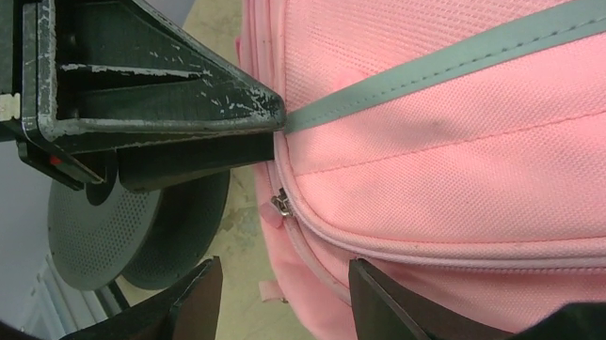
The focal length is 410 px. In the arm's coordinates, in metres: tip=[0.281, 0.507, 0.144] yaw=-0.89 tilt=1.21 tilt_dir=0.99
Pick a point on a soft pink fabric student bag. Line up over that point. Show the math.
Soft pink fabric student bag: at (476, 167)
Spot straight below the gripper: (326, 272)
Error right in the picture ≈ 0.069 m
Error up in the picture ≈ 0.021 m
Picture right, in the arm's axes = (cos(yaw), sin(yaw)) = (cos(-0.89), sin(-0.89)) = (0.629, -0.777)
Picture up, in the arm's axes = (-sin(yaw), cos(yaw)) = (0.777, 0.629)
Move = error right * picture right + error up * picture up = 0.069 * (0.629, -0.777) + 0.021 * (0.777, 0.629) = (0.060, -0.040) m
Goal = tip + move = (0.281, 0.507) + (0.060, -0.040) = (0.341, 0.467) m
Distance to move = sqrt(0.060^2 + (-0.040)^2) = 0.072 m
Lined up already (within 0.02 m)? 0.072 >= 0.02, so no
